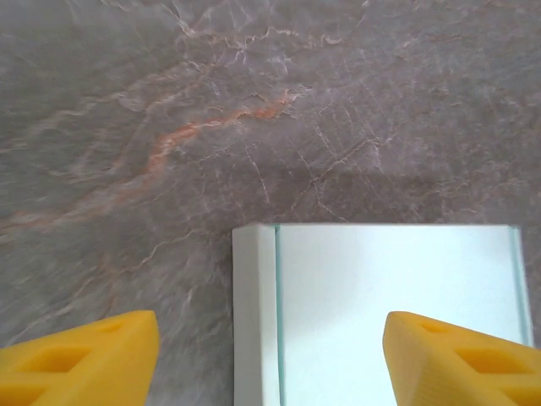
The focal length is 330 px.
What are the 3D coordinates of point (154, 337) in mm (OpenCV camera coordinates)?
(-31, 38, 93)

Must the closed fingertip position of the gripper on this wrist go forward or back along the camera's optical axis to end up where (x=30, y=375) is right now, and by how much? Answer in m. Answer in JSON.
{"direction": "back", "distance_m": 0.034}

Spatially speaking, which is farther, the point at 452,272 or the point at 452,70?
the point at 452,70

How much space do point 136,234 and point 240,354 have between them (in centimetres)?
6.8

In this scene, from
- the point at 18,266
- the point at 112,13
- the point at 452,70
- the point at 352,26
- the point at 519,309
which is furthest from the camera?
the point at 452,70

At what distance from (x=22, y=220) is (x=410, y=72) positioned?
0.233 m

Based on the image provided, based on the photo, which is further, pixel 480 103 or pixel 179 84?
pixel 480 103

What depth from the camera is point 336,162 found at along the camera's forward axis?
189 mm

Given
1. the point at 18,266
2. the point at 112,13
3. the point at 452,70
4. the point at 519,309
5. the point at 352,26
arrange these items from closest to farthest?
1. the point at 18,266
2. the point at 112,13
3. the point at 519,309
4. the point at 352,26
5. the point at 452,70

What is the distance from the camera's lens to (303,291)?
12.5 cm

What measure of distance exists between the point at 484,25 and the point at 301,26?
0.176 meters

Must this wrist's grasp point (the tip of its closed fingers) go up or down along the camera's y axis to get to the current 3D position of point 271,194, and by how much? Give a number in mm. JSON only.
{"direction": "up", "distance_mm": 39}

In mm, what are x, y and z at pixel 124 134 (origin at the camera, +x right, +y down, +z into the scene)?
(-62, -30, 145)

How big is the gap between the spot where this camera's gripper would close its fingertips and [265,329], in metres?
0.027

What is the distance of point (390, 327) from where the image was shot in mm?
90

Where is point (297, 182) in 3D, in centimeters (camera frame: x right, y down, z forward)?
(1.7, -1.1, 17.7)

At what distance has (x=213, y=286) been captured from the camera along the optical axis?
0.500 ft

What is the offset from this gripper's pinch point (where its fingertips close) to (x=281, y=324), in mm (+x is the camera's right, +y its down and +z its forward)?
(4, 9, 26)

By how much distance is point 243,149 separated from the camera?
0.167 meters

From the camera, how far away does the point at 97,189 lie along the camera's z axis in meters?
0.138

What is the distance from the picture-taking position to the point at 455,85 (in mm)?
240

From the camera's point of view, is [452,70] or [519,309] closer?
[519,309]

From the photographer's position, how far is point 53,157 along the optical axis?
13.3cm

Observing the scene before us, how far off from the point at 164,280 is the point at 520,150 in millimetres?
285

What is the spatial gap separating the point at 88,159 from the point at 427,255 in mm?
156

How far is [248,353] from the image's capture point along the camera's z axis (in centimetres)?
13.2

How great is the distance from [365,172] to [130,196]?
13.0 centimetres
